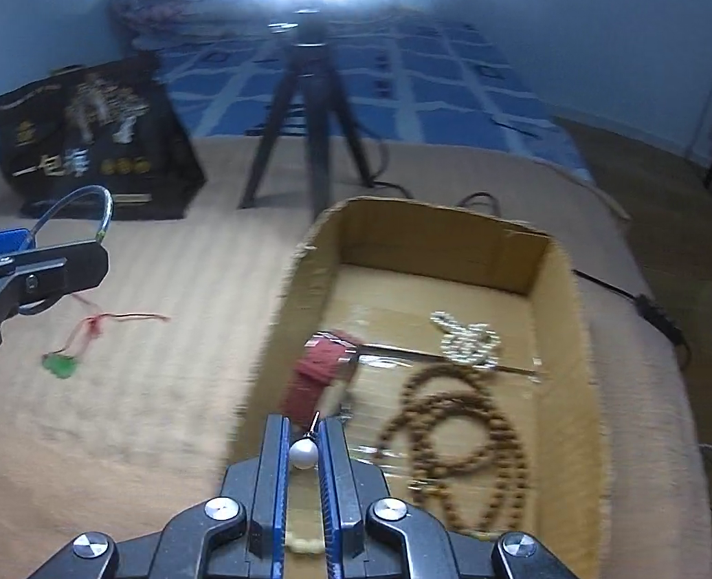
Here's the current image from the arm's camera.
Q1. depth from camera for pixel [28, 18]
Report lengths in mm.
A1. 539 mm

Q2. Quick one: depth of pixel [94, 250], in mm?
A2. 137 mm

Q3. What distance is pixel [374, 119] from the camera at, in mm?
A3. 563 mm

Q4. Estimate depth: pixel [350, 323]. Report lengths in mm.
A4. 293 mm

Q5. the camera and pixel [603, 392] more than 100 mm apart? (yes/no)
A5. yes

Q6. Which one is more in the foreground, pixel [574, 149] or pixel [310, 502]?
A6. pixel [310, 502]

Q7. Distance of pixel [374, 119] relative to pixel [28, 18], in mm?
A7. 757 mm

